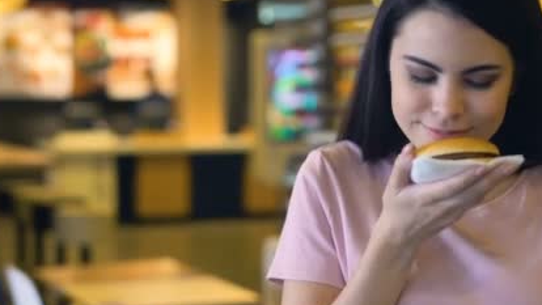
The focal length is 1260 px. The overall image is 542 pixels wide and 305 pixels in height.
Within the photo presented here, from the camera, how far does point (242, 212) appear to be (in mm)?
15252

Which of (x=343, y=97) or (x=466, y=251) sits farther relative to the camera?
(x=343, y=97)

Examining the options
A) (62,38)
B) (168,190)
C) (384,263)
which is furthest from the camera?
(62,38)

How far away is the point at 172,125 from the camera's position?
18423 mm

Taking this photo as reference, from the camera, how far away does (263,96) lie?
13791 mm

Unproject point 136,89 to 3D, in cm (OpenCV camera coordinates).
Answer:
(-213, -100, 2002)

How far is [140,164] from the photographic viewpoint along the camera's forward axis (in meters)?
14.8

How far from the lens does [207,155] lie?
1498cm

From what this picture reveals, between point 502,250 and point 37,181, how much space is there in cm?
925

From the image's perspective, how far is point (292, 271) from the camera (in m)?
1.46

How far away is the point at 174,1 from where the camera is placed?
15.8 metres

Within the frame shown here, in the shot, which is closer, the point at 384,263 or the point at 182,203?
the point at 384,263

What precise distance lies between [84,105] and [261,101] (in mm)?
6454

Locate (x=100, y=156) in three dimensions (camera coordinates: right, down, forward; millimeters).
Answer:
(-2009, 46, 14872)

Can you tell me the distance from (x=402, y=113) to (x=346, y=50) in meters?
3.25

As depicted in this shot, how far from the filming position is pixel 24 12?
19.3 metres

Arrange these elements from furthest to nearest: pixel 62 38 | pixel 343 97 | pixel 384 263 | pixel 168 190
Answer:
pixel 62 38
pixel 168 190
pixel 343 97
pixel 384 263

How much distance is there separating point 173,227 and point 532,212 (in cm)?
1293

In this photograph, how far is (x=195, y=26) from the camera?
15.6 m

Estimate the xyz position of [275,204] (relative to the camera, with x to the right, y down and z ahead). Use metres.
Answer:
(0.06, 0.64, 15.38)

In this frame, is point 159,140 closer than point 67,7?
Yes

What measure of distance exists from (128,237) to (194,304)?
8995mm

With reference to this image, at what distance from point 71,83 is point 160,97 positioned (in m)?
1.49
